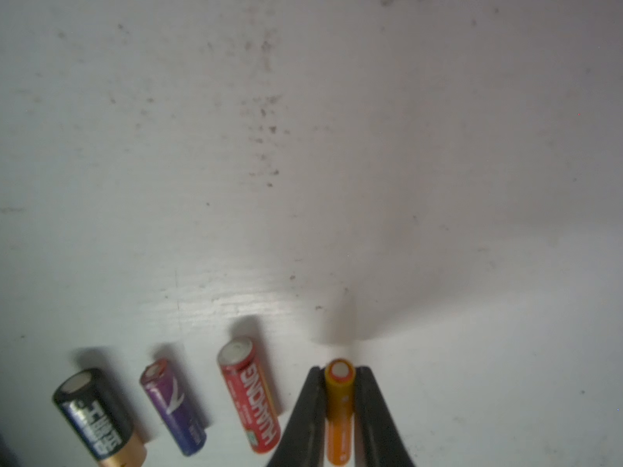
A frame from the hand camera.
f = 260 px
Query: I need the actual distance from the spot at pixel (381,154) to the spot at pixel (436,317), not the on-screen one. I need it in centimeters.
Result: approx. 6.4 centimeters
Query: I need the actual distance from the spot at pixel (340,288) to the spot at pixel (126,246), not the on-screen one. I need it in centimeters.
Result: approx. 7.2 centimeters
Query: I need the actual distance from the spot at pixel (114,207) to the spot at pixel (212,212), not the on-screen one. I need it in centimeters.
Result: approx. 2.9 centimeters
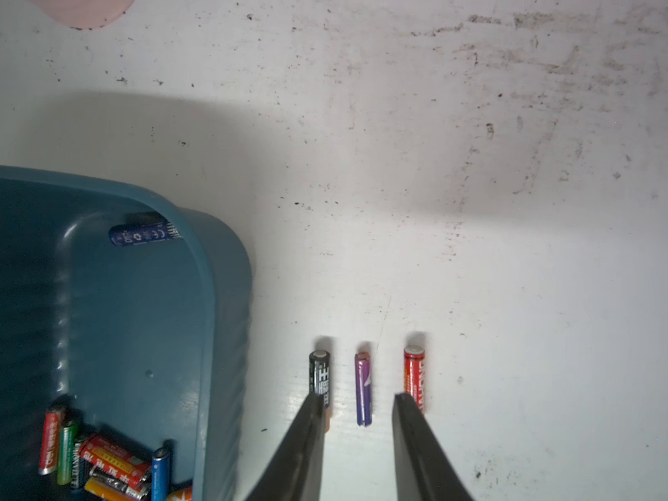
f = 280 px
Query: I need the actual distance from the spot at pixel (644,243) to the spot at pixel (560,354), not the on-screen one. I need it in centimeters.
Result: approx. 8.2 centimeters
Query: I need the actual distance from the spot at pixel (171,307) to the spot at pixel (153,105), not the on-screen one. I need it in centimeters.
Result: approx. 12.8 centimeters
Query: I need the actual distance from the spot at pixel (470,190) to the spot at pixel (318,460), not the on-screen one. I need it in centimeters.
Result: approx. 15.7 centimeters
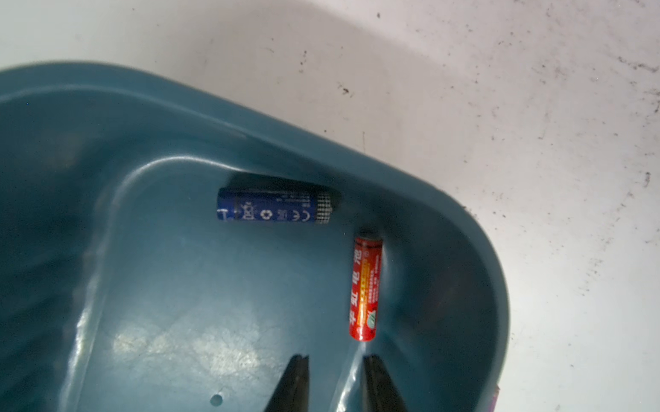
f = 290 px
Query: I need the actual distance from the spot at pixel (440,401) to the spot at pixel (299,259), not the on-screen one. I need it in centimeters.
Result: approx. 7.8 centimeters
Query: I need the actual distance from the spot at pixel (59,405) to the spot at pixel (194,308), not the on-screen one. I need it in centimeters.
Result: approx. 6.9 centimeters
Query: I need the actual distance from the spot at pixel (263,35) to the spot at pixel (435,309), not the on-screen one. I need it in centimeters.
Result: approx. 13.1 centimeters
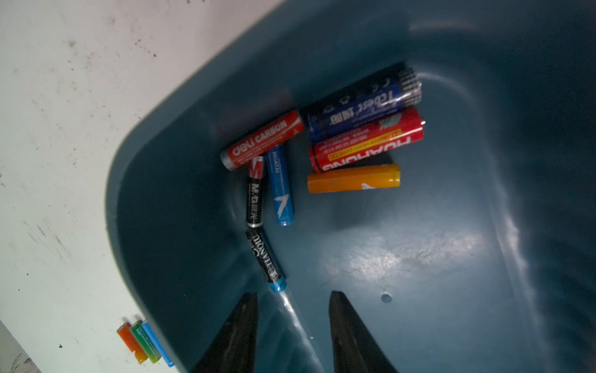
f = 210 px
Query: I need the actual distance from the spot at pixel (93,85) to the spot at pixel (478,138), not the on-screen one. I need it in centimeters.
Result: approx. 22.8 centimeters
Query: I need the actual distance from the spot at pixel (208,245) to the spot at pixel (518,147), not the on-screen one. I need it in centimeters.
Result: approx. 14.5 centimeters
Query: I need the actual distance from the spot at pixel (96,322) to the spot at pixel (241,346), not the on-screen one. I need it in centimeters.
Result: approx. 29.3 centimeters
